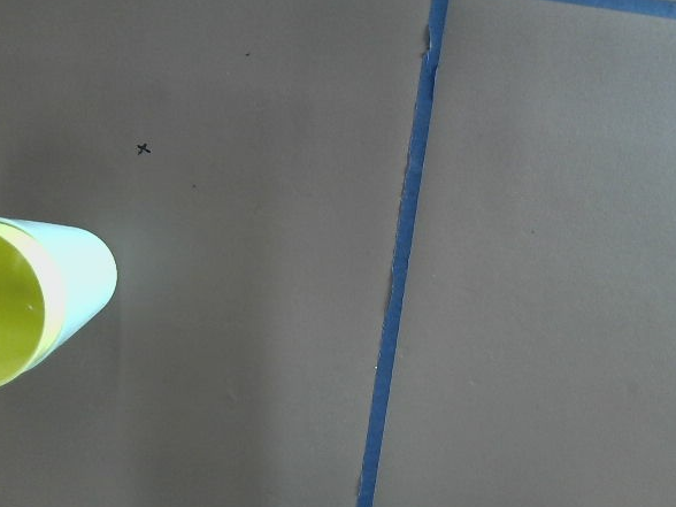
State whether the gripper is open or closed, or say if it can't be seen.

No gripper is visible

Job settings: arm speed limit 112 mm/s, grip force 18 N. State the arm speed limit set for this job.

112 mm/s

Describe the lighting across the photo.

The lighting is soft and uneven, with the left side of the surface darker than the right.

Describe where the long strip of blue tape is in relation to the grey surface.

The long strip of blue tape is on the grey surface.

Estimate how far the surface at column 659, row 118 lies from the green cup located at column 84, row 273 in the physical scene. Answer in millimetres. Just the number.

342

Check whether the distance from the camera to the surface at column 346, row 223 exceeds 200 mm. Reply YES or NO.

YES

Is the camera more than 170 mm away from the green cup located at column 84, row 273? Reply YES or NO.

YES

